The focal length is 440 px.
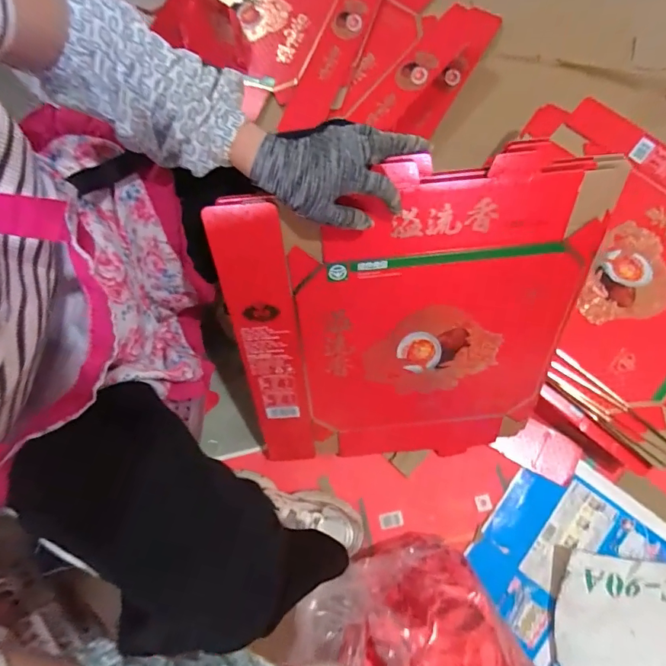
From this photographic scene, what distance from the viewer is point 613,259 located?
752 millimetres

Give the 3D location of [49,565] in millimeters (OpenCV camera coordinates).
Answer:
(-475, 390, 736)

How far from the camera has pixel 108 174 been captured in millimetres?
471

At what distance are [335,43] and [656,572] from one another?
44.34 inches

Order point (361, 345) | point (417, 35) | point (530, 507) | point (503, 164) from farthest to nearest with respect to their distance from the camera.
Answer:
1. point (417, 35)
2. point (530, 507)
3. point (361, 345)
4. point (503, 164)

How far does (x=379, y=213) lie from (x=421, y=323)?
0.179 meters

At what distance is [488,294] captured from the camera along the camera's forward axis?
0.608 m

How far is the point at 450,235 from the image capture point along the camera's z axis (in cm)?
49.3

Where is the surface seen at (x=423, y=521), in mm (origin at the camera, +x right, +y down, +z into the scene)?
(159, 331, 772)

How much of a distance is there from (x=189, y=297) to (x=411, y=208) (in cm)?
30.5

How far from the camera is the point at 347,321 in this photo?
0.573 m

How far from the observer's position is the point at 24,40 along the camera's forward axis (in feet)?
1.183

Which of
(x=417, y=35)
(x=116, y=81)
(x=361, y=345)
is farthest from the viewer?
(x=417, y=35)

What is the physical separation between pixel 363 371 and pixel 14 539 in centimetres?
64.0

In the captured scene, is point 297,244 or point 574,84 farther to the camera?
point 574,84

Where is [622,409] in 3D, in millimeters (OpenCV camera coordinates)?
(459, 121, 697)

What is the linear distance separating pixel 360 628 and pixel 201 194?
641 mm

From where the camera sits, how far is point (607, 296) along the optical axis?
2.416ft

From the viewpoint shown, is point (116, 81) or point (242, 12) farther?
point (242, 12)

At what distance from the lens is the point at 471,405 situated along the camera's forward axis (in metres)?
0.714

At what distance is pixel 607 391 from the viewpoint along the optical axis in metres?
0.698

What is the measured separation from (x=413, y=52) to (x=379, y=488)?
0.880m

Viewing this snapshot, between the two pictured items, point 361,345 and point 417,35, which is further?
point 417,35
